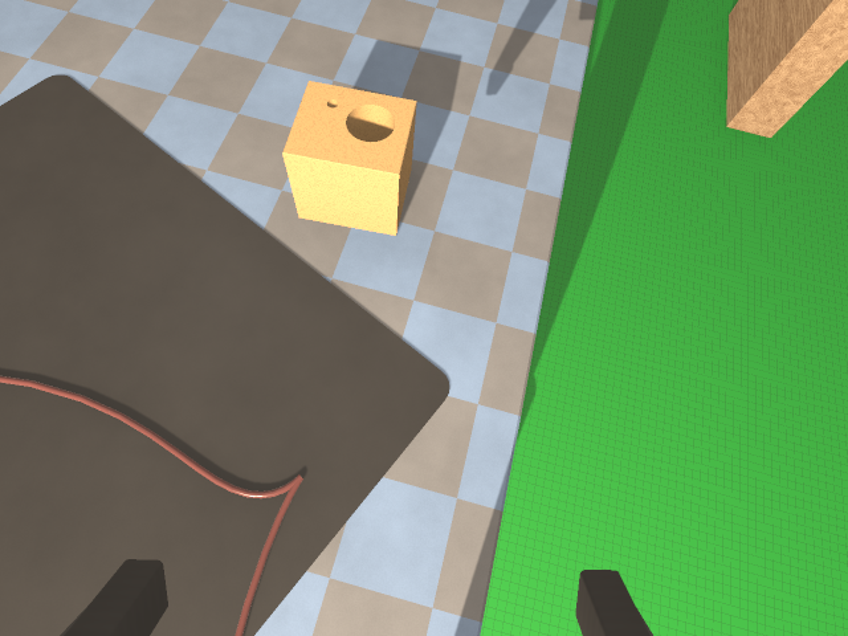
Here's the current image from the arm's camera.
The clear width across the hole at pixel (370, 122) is 31 millimetres.
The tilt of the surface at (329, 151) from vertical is 90 deg.
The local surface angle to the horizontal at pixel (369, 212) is 90 deg.
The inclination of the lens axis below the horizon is 66 deg.
